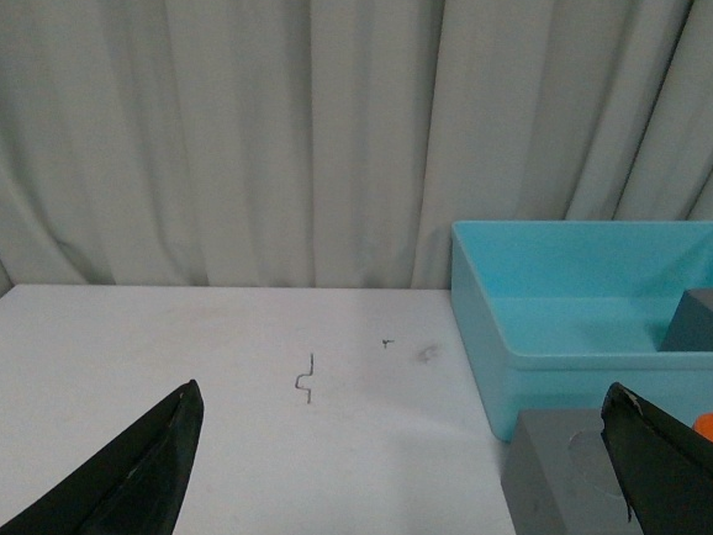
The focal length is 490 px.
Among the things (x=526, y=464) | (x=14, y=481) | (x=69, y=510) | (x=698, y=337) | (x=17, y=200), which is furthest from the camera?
(x=17, y=200)

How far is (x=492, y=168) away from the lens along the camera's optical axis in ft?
1.73

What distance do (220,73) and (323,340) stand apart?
28.5cm

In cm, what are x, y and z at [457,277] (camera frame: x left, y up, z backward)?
(-11.0, -1.2, -54.1)

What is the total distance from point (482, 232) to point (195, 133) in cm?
32.4

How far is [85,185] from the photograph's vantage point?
21.04 inches

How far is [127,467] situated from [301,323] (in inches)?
19.05

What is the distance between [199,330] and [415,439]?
10.59 inches

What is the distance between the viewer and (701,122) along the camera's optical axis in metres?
0.50

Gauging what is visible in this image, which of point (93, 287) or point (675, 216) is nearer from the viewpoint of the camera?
point (675, 216)

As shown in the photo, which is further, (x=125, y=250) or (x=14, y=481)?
(x=125, y=250)

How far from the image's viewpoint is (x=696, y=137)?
509 mm

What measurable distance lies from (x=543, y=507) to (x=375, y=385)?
0.20 meters

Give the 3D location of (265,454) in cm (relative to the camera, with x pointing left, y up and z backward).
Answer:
(7.5, -15.4, -39.8)

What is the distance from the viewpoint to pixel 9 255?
1.961 ft

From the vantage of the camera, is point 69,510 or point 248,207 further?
point 248,207

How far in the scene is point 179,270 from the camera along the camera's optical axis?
61.3cm

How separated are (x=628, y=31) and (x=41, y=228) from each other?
2.150 feet

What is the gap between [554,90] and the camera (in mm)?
497

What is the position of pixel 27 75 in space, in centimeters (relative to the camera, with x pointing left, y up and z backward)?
(32.3, 18.9, -48.0)

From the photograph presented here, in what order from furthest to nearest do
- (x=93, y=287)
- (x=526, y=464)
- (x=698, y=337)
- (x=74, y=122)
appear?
(x=93, y=287) → (x=74, y=122) → (x=698, y=337) → (x=526, y=464)

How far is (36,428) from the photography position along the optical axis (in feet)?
1.38

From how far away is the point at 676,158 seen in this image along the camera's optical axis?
52.3 cm
